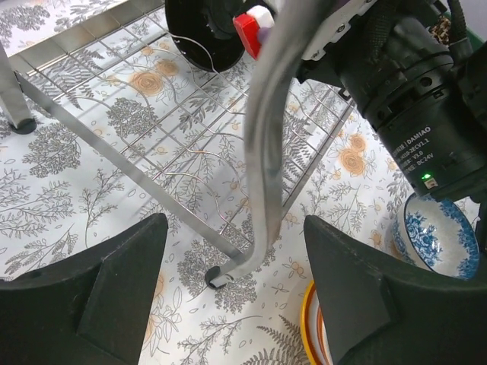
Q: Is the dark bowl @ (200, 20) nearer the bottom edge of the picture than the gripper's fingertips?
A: No.
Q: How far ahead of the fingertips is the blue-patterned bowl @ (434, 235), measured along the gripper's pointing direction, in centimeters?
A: Roughly 13.3 centimeters.
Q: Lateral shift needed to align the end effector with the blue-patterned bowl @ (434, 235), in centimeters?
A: Maybe 27.9 centimeters right.
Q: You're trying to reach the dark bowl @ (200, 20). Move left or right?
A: Left, no doubt.
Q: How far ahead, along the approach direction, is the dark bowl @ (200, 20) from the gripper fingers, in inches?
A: 11.9 inches ahead.
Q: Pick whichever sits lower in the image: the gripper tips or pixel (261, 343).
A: In the image, pixel (261, 343) appears lower than the gripper tips.
